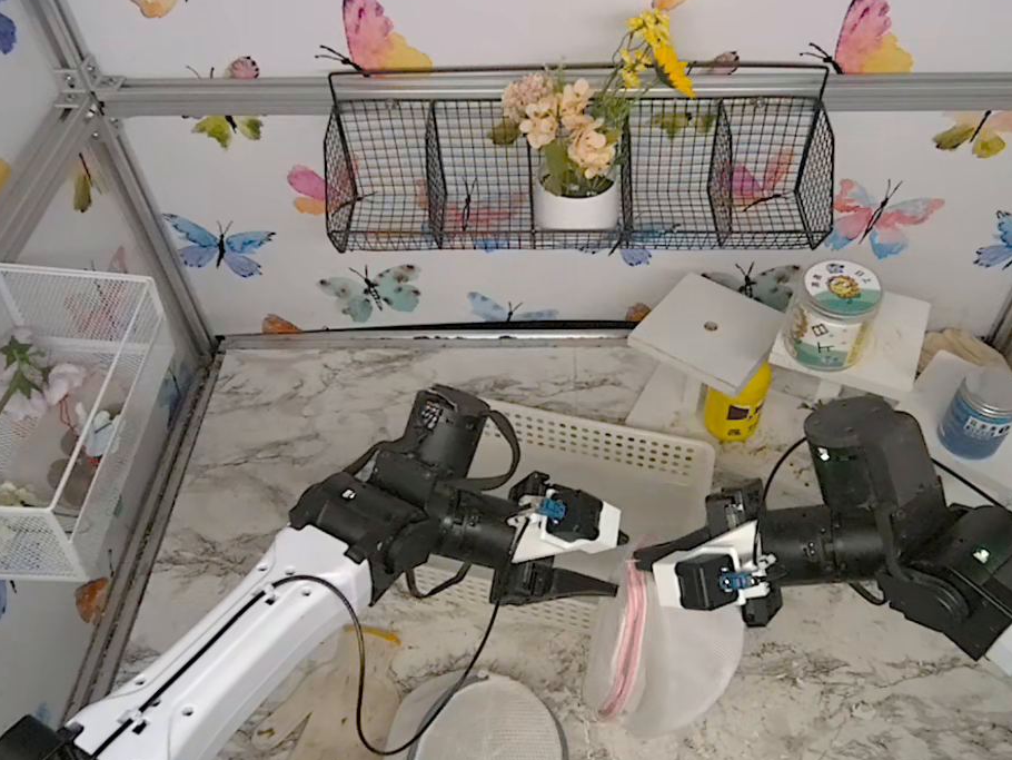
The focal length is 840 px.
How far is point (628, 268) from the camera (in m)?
1.202
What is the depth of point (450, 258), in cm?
122.2
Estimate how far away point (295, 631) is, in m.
0.500
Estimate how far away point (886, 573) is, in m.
0.528
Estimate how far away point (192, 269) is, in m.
1.173
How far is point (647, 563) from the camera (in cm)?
64.8
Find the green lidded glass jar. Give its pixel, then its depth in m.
(829, 328), 0.845 m
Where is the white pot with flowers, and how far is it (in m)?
(567, 128), 0.825 m
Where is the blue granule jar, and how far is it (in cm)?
(980, 413), 85.3 cm
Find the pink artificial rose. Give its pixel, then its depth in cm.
(23, 383), 76.0 cm
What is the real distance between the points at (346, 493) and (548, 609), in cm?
40.1
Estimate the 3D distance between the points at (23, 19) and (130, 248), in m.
0.289
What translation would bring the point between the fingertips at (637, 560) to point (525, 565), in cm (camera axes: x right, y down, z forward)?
-8.8, 0.0, -2.4
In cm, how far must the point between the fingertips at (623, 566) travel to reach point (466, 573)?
13.2
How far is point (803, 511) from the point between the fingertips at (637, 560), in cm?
13.8
